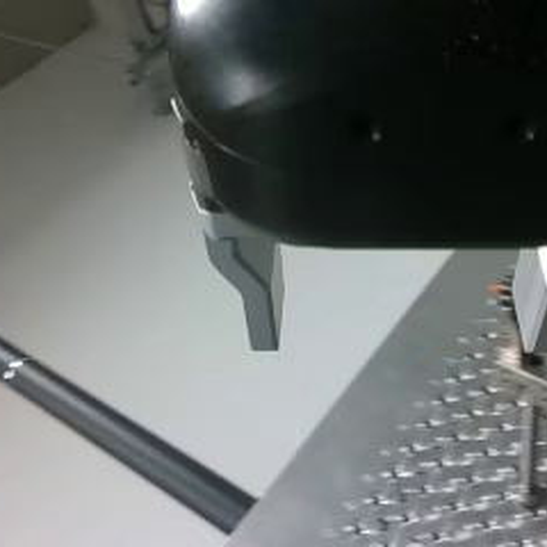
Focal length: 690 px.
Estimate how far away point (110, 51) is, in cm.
247.8
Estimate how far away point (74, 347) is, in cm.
155.1
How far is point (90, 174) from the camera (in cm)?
198.4
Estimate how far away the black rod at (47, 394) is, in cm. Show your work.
True span ~ 2.6 cm
Endpoints: (40, 406), (60, 376)
Span in pixels = sqrt((60 - 40)**2 + (406 - 376)**2) = 36 px
Distance from the camera = focal length * true span / span in pixels = 690 * 2.6 / 36 = 49.8 cm
